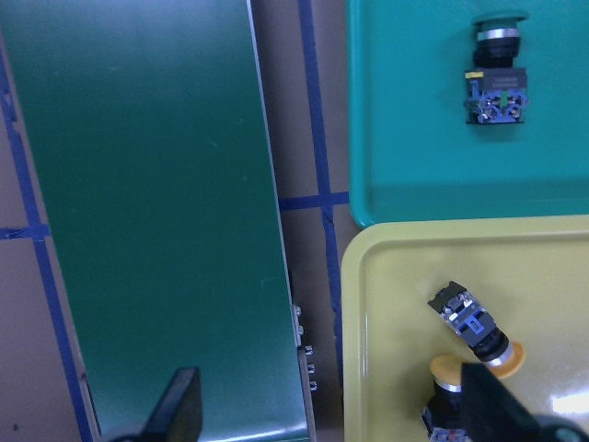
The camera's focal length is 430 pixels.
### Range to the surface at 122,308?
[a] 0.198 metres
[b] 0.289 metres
[b]

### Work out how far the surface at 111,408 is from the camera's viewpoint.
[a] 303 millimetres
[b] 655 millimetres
[a]

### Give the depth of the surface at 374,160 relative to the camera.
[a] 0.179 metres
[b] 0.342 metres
[b]

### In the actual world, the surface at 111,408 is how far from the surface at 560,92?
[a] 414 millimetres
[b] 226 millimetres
[a]

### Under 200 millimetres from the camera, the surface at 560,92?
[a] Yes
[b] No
[b]

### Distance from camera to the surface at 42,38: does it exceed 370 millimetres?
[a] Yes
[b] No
[b]

